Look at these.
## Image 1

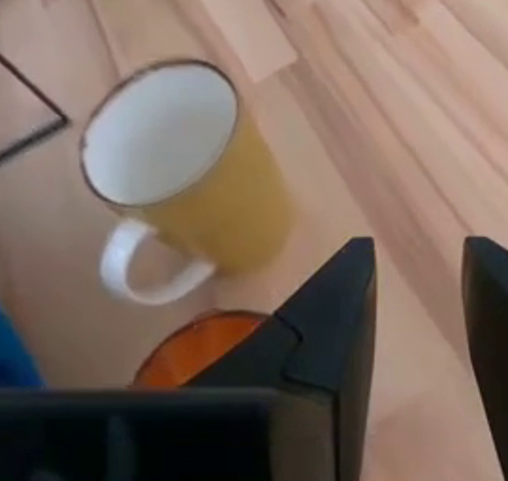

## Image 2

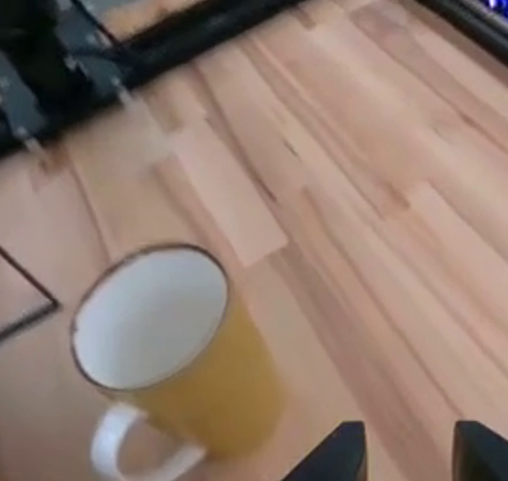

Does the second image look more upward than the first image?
Yes.
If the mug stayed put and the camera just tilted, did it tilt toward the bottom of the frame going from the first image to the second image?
No.
